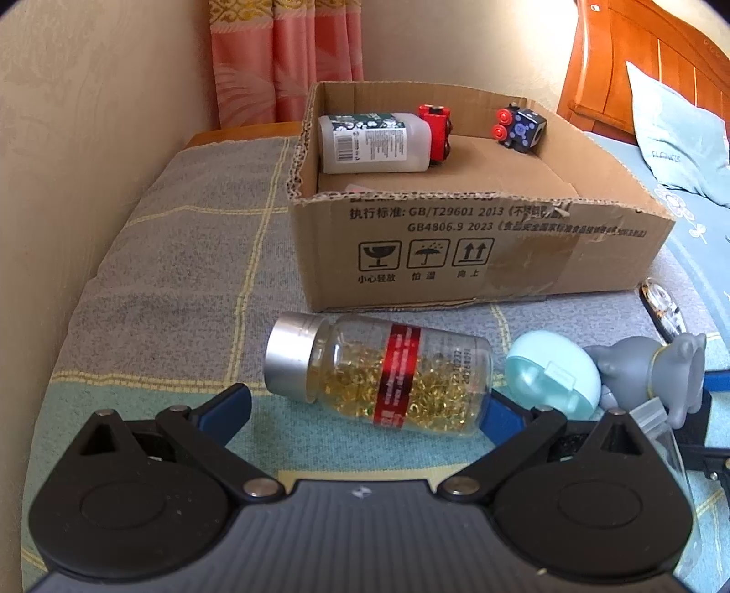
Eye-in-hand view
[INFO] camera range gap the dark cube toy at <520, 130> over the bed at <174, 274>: 9 cm
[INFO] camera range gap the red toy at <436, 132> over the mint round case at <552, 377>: 11 cm
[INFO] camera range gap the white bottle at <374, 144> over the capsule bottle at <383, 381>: 10 cm
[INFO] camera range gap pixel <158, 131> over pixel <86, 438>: 23 cm
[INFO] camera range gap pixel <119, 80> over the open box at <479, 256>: 4 cm
